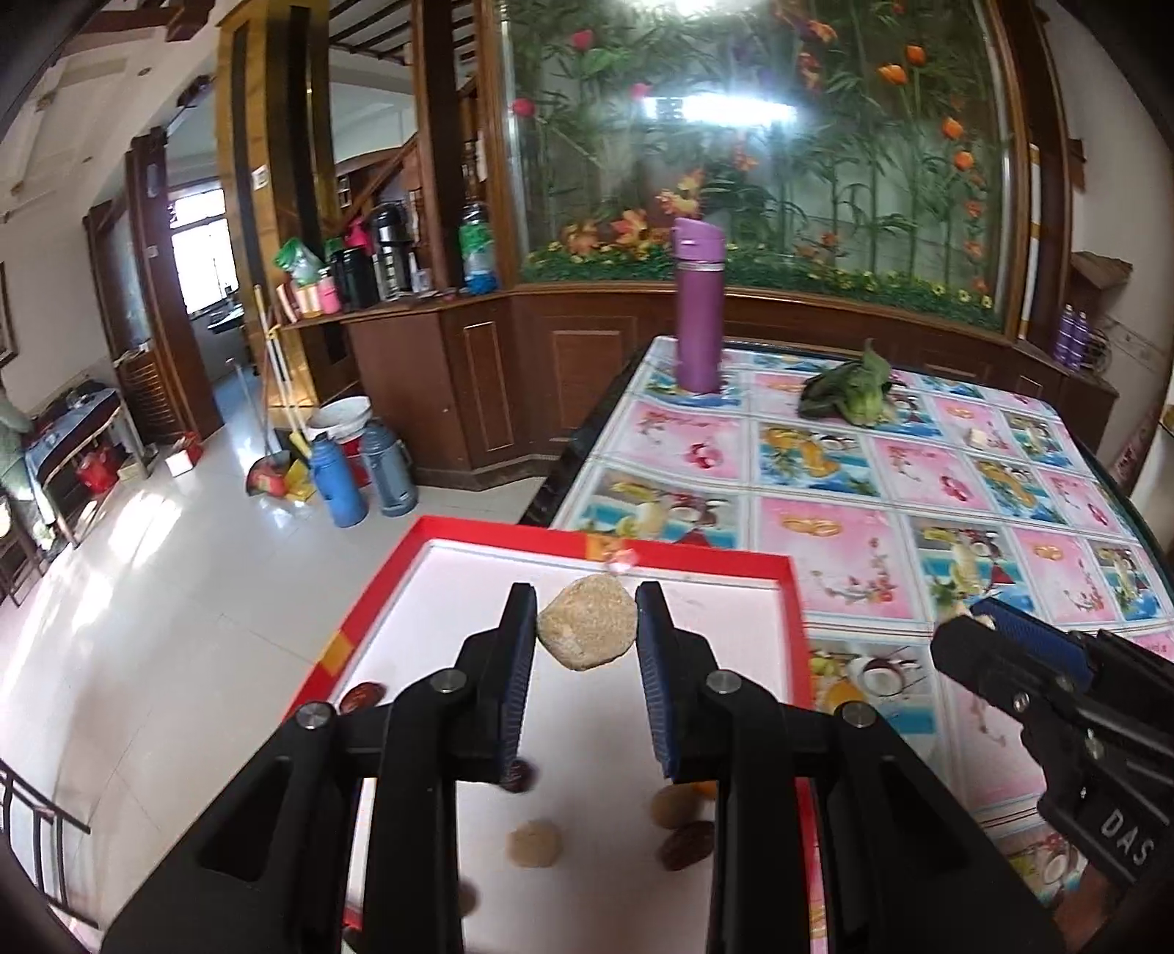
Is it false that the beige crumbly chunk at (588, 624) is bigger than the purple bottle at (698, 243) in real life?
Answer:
Yes
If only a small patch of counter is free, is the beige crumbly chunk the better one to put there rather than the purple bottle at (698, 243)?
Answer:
Yes
